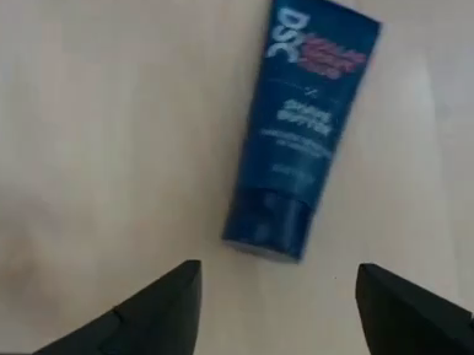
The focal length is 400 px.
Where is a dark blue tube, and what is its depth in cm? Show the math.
Location: (321, 38)
Edge pixels: (251, 112), (338, 142)
Apparent size = sqrt((338 - 251)^2 + (142 - 112)^2) = 92 px
Real size: about 3.2 cm
Distance from the camera = focal length * real size / apparent size = 400 * 3.2 / 92 = 13.9 cm
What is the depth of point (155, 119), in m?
0.14
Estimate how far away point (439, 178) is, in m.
0.17
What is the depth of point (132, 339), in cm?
6.3
